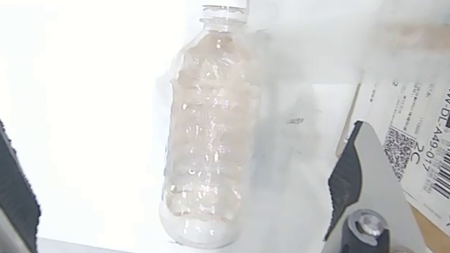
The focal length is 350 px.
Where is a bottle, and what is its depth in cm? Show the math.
Pixel: (214, 113)
Opposite edges: (171, 115), (255, 123)
Apparent span = √((255 - 171)² + (123 - 115)²) = 84 px
Physical span ≈ 5.7 cm
Distance = focal length × physical span / apparent span = 350 × 5.7 / 84 = 23.8 cm
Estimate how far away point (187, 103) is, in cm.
23.1
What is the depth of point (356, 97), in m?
0.274
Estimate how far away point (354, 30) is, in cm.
26.3
